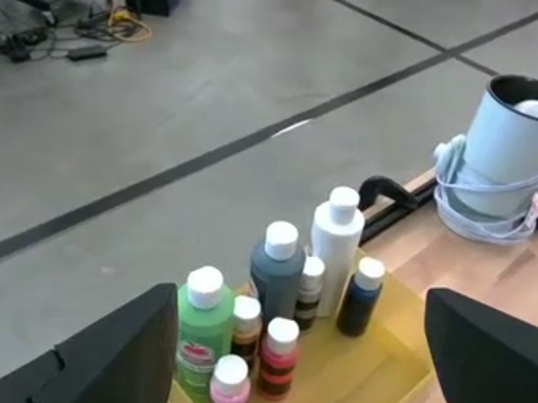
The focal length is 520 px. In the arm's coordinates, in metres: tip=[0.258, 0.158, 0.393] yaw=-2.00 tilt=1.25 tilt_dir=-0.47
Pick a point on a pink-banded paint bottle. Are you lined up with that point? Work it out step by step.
Pink-banded paint bottle: pixel (229, 384)
Going straight down, the gripper lands: below the picture
Offset right in the picture ≈ 0.000 m
Offset up in the picture ≈ 0.161 m
Picture right, in the arm's axes = (cos(yaw), sin(yaw)) = (cos(-2.00), sin(-2.00)) = (-0.416, -0.909)
Picture up, in the arm's axes = (-sin(yaw), cos(yaw)) = (0.909, -0.416)
Move = offset right × picture right + offset up × picture up = 0.000 × (-0.416, -0.909) + 0.161 × (0.909, -0.416) = (0.146, -0.067) m
New position = tip + move = (0.258, 0.158) + (0.146, -0.067) = (0.404, 0.091) m
Distance to move = √(0.146² + (-0.067)²) = 0.161 m
Lined up (within 0.02 m)? 0.161 ≥ 0.02, so no
